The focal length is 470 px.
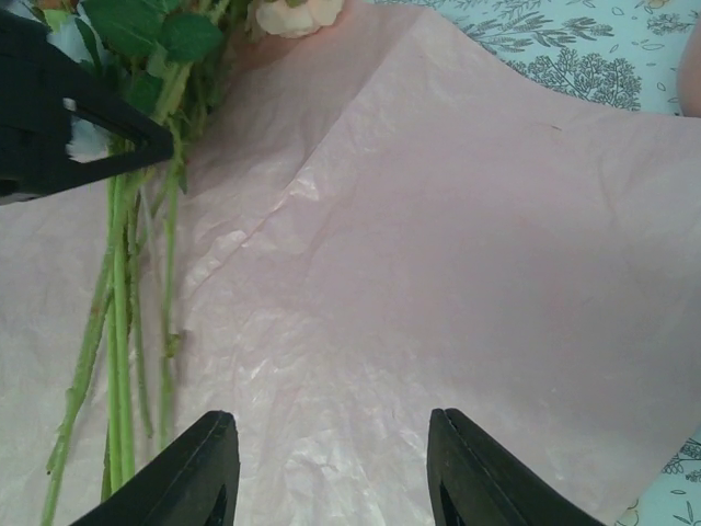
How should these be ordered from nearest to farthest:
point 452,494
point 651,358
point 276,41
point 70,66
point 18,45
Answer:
point 452,494 < point 18,45 < point 70,66 < point 651,358 < point 276,41

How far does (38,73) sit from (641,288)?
294mm

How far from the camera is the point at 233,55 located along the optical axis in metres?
0.389

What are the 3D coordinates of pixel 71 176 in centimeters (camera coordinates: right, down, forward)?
(-12.3, -3.8, 20.2)

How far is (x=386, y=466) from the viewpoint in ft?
0.807

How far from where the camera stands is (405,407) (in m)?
0.255

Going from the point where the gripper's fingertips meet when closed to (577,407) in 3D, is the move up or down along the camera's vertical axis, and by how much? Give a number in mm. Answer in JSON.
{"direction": "down", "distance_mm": 35}

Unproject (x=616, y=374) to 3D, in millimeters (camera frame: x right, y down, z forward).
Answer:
(129, 54, 232)

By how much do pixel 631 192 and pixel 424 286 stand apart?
124 mm

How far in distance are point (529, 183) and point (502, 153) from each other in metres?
0.028

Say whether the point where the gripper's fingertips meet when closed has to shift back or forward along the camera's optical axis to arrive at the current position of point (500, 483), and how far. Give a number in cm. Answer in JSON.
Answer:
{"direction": "back", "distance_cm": 3.2}

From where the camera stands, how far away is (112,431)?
0.296 metres

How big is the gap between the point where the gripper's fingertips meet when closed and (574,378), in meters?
0.183

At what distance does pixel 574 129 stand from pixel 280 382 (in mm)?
236

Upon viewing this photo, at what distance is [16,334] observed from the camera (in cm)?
36.5

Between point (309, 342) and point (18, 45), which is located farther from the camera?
point (309, 342)

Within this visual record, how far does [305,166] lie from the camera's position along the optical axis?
1.105 ft

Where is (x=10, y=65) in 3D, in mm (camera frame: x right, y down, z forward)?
(-129, -75, 172)

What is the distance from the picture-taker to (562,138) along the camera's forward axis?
29.2cm

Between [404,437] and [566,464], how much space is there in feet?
0.254

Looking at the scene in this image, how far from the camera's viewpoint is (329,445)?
10.17 inches

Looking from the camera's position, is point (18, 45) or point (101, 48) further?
point (101, 48)

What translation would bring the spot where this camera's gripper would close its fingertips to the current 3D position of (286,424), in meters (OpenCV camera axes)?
(-0.035, 0.059, 0.176)

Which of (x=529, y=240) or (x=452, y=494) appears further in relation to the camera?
(x=529, y=240)

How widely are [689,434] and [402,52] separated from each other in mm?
285

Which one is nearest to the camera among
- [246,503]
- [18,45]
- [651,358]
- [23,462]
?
[18,45]

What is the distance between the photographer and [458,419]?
87 millimetres
